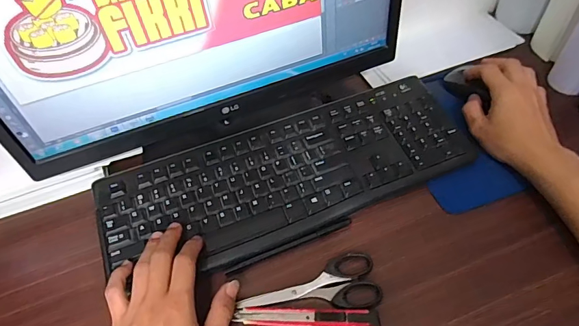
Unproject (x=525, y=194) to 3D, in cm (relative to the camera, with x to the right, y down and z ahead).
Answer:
(26.9, 3.6, 45.4)

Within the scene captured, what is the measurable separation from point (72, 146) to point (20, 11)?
0.140 m

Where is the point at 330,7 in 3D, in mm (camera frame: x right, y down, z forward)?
(43, -164, 422)

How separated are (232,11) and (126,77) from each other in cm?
12.6

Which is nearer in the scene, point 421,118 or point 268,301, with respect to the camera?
point 268,301

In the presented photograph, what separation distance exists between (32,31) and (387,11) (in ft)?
1.157

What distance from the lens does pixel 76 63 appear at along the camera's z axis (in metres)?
0.359

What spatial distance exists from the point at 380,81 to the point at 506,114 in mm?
187

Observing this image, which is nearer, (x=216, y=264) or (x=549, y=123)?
(x=216, y=264)

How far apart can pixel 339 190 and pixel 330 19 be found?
0.188m

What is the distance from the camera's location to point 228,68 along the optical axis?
43.7 cm

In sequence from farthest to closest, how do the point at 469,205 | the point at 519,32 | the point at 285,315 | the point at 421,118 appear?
1. the point at 519,32
2. the point at 421,118
3. the point at 469,205
4. the point at 285,315

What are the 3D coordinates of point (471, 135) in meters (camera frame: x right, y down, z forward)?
(0.228, -0.035, 0.500)

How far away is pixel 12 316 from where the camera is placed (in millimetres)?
412

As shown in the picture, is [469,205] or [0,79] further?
[469,205]

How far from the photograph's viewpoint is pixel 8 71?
34.0cm

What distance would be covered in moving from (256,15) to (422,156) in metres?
0.250

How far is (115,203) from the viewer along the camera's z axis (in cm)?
45.1

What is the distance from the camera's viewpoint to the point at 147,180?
46.9 cm

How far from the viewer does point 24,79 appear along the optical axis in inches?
13.80

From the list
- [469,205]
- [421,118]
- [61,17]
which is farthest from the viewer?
[421,118]

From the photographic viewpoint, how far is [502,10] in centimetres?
65.3

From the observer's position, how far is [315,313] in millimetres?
383
